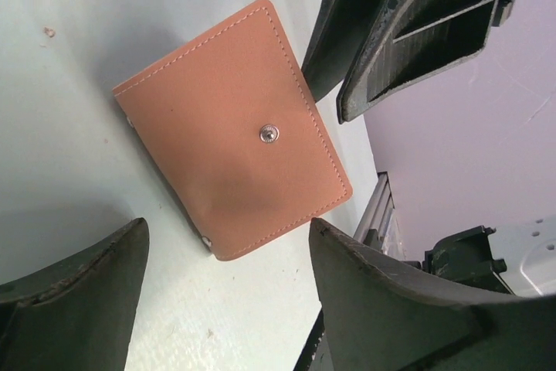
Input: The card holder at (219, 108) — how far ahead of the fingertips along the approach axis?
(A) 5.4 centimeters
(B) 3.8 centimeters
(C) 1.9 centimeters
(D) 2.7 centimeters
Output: B
